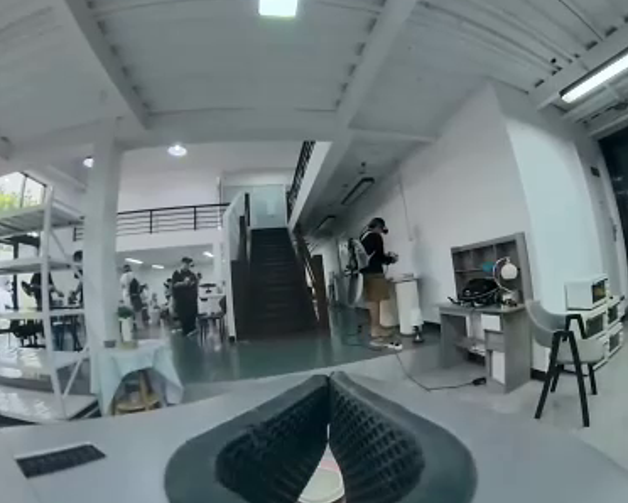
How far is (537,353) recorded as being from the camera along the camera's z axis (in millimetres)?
1795

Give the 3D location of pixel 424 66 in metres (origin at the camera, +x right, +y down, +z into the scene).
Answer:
(1.078, -1.825, 2.047)

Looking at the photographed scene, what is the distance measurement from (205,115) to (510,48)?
3.211 metres

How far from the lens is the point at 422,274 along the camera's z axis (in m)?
3.568

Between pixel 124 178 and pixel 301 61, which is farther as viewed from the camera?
pixel 124 178

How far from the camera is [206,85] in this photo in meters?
2.104

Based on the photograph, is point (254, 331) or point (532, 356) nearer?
point (532, 356)

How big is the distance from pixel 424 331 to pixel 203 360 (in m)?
2.942

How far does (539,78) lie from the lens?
6.474 ft

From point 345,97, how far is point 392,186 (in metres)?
2.244

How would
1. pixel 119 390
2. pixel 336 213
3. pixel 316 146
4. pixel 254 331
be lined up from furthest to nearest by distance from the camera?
1. pixel 336 213
2. pixel 254 331
3. pixel 316 146
4. pixel 119 390

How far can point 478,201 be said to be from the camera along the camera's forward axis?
8.128 feet

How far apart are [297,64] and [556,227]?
9.689ft

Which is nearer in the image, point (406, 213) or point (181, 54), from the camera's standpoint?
point (181, 54)

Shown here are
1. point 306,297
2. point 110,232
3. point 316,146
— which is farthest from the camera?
point 306,297

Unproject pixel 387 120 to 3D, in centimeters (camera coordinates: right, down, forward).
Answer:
(91.1, -163.9, 289.6)

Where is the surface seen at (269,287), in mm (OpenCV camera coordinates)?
(-945, 768, 5311)

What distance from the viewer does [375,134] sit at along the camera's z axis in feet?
9.519

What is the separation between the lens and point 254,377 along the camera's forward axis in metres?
2.277

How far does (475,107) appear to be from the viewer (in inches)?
92.34

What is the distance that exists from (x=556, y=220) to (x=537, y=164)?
1.988 ft

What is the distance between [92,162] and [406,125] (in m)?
3.747

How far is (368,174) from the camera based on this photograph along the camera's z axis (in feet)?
15.334
